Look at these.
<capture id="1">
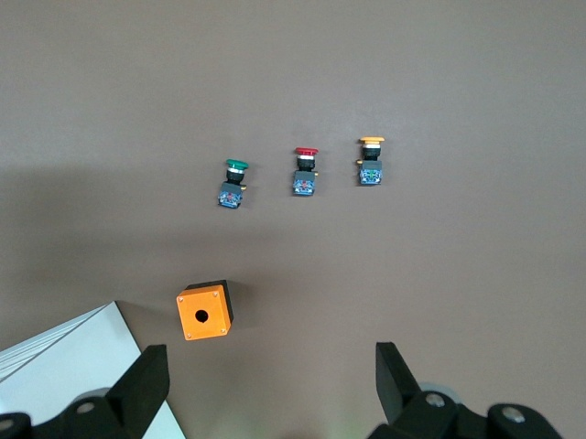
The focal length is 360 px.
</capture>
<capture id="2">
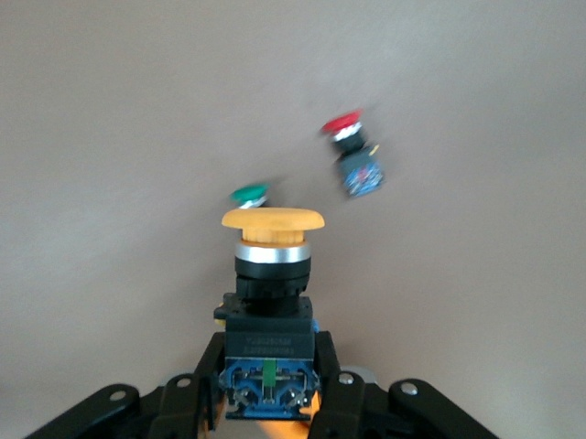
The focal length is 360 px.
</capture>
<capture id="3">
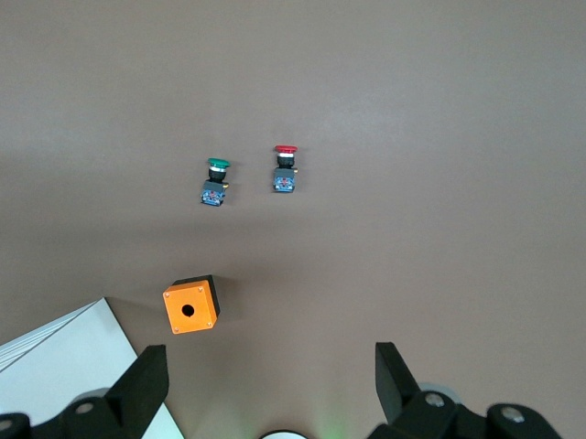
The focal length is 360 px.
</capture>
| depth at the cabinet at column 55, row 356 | 20 inches |
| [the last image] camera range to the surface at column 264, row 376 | 27 inches |
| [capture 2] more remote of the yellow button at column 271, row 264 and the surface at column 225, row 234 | The surface at column 225, row 234 |
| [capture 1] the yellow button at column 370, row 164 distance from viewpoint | 23 inches |
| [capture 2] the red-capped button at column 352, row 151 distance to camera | 14 inches |
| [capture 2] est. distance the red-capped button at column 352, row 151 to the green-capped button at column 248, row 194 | 4 inches |
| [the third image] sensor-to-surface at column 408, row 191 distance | 25 inches |
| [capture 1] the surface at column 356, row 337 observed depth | 26 inches |
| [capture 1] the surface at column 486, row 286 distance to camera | 25 inches |
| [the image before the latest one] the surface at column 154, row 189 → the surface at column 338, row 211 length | 8 inches |
